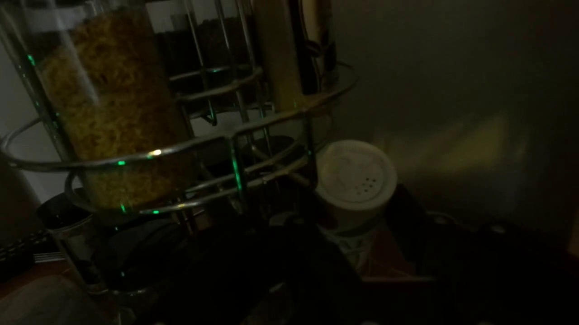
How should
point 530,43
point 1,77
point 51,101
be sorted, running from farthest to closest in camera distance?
point 1,77 > point 530,43 > point 51,101

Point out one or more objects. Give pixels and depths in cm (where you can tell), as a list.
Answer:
- seasoning rack [231, 135]
- white container [355, 176]: 16.1 cm

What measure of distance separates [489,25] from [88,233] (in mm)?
349

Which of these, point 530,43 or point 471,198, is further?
point 471,198

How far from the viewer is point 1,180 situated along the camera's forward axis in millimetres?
1617

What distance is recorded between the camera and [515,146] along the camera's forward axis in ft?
0.873

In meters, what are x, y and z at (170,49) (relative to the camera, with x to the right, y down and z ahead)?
(-0.071, -0.068, 0.195)

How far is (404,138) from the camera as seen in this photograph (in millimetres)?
328

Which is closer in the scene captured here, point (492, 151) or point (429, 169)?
point (492, 151)

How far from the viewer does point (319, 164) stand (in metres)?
0.165

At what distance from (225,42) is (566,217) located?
28.4 cm

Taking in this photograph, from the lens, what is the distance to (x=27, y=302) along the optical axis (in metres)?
0.285

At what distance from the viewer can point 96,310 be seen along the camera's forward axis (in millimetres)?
264

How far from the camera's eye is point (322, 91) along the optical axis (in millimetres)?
191

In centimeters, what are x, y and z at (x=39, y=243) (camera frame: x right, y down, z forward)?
(-25.7, 8.0, 33.8)

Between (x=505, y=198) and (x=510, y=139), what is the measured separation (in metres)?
0.053

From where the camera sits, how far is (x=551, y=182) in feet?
0.847

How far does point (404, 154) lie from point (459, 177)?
2.15 inches
